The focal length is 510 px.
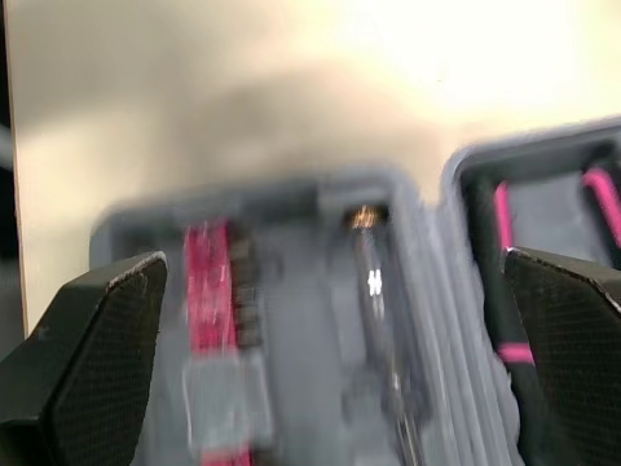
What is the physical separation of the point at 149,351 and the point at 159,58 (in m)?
0.171

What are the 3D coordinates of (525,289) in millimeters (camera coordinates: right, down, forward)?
(40, 10, 95)

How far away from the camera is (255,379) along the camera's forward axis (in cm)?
17.2

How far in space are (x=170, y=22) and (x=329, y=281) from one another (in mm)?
140

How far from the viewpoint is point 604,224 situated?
170mm

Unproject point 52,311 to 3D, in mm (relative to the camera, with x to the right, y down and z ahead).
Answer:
(-36, 11, 68)

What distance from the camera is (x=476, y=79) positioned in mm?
198

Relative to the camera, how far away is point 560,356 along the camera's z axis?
0.275ft

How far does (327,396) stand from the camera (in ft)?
0.562

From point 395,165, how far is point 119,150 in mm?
118

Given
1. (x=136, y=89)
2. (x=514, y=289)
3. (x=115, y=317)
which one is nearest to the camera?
(x=115, y=317)

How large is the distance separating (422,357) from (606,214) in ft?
0.256

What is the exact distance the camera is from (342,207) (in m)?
0.180

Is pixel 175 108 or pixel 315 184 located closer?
pixel 315 184

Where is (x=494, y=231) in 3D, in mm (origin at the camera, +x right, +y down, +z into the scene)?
(62, -1, 172)

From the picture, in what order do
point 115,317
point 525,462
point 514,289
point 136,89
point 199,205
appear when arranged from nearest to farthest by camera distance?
point 115,317 < point 514,289 < point 525,462 < point 199,205 < point 136,89

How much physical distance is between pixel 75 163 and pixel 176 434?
0.124 meters

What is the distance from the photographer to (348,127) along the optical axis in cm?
20.1

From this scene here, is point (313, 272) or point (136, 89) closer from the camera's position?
point (313, 272)

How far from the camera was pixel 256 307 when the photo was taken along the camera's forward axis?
18.2 cm

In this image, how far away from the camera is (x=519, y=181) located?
177mm

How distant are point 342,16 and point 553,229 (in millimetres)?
121

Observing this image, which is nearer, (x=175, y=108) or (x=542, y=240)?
(x=542, y=240)
